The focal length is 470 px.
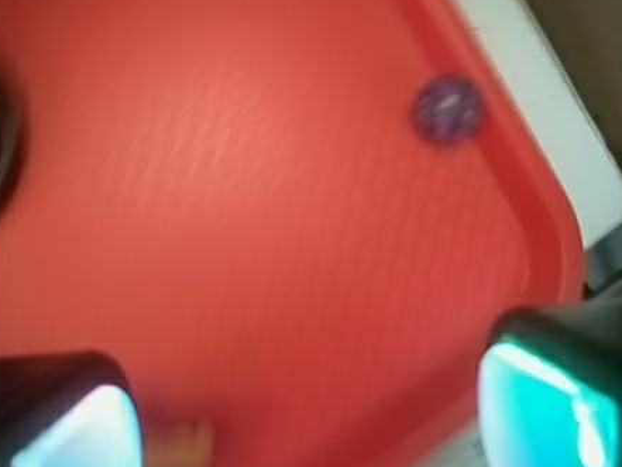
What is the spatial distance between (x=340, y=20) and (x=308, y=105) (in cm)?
4.8

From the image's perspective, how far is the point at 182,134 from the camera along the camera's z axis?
22.6 centimetres

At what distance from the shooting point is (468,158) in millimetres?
237

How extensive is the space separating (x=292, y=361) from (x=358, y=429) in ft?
0.152

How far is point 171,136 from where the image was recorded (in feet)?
0.741

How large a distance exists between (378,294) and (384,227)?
33 millimetres

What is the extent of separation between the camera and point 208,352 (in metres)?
0.226

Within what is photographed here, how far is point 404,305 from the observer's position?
0.235 metres

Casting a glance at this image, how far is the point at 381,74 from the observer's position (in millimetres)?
234

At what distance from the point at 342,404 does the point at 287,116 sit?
0.476 feet

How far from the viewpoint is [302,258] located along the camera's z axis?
231 mm

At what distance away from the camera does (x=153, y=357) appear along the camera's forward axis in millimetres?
224

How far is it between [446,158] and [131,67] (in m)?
0.164

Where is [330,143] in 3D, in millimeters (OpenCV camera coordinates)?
(10, -45, 233)

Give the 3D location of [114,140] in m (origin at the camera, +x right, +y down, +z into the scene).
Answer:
(-0.095, -0.045, 0.223)

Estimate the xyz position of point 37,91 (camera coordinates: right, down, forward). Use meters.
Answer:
(-0.133, -0.069, 0.219)

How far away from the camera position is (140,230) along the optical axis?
0.735ft

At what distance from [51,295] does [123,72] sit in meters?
0.113
